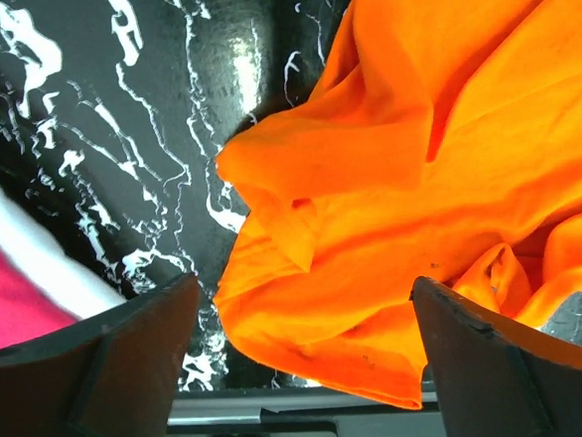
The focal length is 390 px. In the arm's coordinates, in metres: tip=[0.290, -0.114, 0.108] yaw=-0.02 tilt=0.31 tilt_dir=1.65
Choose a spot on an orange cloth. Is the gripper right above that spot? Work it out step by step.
Orange cloth: pixel (454, 151)
Spot straight below the gripper: (312, 195)
Error right in the picture ≈ 0.079 m
Error up in the picture ≈ 0.021 m
Picture right, in the arm's axes = (cos(yaw), sin(yaw)) = (cos(-0.02), sin(-0.02)) = (1.000, -0.020)
Picture up, in the arm's axes = (-sin(yaw), cos(yaw)) = (0.020, 1.000)
Move = error right · picture right + error up · picture up = 0.079 · (1.000, -0.020) + 0.021 · (0.020, 1.000) = (0.079, 0.019) m
New position = tip + move = (0.290, -0.114) + (0.079, 0.019) = (0.369, -0.095) m
Length of the move = √(0.079² + 0.019²) = 0.081 m
Lined up (within 0.02 m)? 0.081 ≥ 0.02, so no
